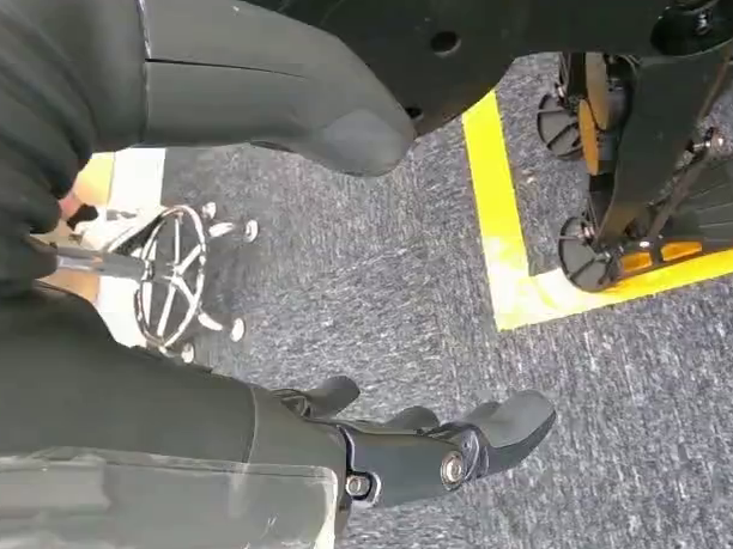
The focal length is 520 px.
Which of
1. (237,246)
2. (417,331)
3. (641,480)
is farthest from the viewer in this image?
(237,246)

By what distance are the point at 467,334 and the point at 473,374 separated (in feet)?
0.209

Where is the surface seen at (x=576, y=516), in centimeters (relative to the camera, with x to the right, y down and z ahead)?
(27.4, 31.6, 64.8)

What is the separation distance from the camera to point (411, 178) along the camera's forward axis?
936 millimetres

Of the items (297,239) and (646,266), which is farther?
(297,239)

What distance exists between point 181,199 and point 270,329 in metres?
0.573

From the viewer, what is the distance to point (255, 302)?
3.880 feet

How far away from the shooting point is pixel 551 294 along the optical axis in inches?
28.40

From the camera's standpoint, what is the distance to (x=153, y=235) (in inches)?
58.18

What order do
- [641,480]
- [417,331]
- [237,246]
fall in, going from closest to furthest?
[641,480]
[417,331]
[237,246]

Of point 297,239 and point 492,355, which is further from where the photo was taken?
point 297,239

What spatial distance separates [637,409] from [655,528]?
13.8 cm

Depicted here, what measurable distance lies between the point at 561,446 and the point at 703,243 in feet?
1.046

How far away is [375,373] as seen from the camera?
3.005 feet

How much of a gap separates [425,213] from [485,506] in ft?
1.572

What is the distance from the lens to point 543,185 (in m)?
0.760

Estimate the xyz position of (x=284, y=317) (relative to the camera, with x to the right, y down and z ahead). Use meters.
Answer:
(-0.169, 0.091, 1.107)

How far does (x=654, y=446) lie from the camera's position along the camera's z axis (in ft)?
1.962

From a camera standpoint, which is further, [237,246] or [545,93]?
[237,246]

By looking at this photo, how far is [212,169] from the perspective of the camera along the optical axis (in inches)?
55.00

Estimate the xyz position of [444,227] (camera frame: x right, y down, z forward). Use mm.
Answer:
(133, -78, 867)

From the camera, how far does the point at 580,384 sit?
67.3cm

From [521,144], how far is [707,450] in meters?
0.495
